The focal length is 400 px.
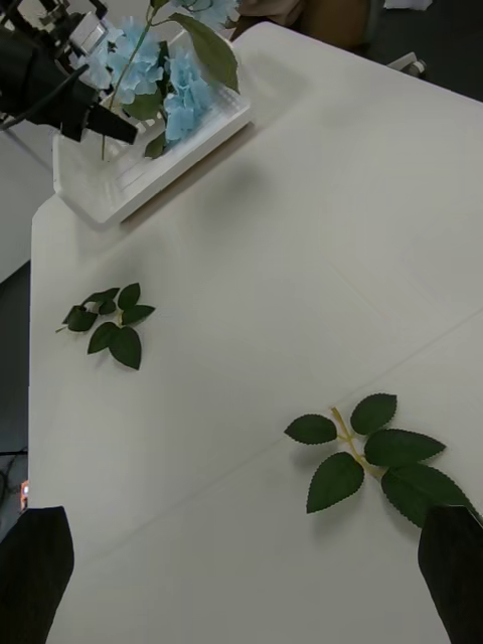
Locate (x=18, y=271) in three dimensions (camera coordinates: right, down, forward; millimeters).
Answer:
(-1536, -368, 2773)

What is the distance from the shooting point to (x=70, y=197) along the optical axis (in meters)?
0.662

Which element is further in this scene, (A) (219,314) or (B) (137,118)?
(B) (137,118)

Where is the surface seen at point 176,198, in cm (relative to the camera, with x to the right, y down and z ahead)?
(-10.4, -21.7, 68.8)

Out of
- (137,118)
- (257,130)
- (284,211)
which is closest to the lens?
(284,211)

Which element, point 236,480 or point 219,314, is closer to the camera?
point 236,480

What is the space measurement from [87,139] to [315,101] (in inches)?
19.59

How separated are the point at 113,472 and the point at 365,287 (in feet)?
1.141

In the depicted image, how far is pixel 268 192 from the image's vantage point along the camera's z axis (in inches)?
22.44

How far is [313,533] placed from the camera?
12.48 inches

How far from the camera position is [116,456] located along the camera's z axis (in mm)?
462

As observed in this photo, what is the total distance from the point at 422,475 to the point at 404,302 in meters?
0.162

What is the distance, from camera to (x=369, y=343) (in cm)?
37.5

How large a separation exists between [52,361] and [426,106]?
2.115ft

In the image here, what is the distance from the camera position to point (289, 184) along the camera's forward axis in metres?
0.556

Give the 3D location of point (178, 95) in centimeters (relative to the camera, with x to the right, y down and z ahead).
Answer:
(-10.7, -42.4, 72.8)

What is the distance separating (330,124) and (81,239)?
515 mm

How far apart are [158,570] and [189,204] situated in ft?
1.696

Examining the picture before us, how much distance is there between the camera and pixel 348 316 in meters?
0.401

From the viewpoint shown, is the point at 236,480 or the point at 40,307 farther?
the point at 40,307

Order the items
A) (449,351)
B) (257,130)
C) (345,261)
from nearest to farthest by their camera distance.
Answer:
(449,351) → (345,261) → (257,130)

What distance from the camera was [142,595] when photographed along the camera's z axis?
1.189 ft

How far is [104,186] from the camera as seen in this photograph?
839 millimetres
